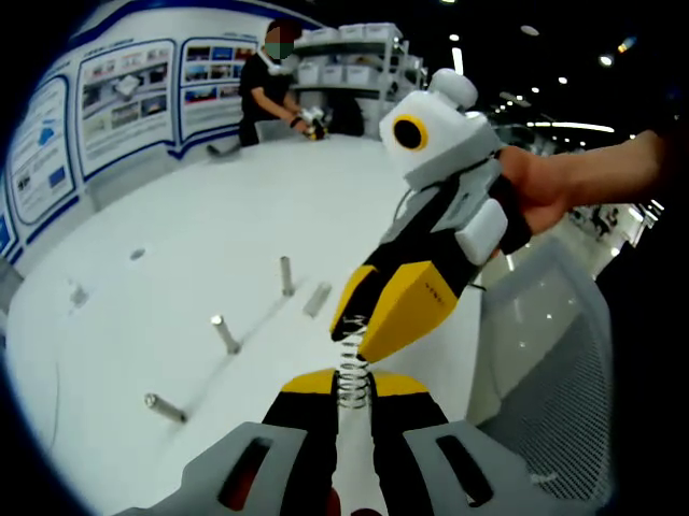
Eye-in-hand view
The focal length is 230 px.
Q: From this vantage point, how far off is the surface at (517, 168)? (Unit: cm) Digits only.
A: 11.9
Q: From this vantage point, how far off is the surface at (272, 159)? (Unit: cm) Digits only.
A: 84.7
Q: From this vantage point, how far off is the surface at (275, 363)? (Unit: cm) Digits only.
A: 21.9
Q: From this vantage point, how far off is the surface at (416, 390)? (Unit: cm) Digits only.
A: 8.1
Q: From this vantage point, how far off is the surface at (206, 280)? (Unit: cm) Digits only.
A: 29.9
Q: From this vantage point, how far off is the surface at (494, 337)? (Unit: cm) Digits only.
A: 26.6
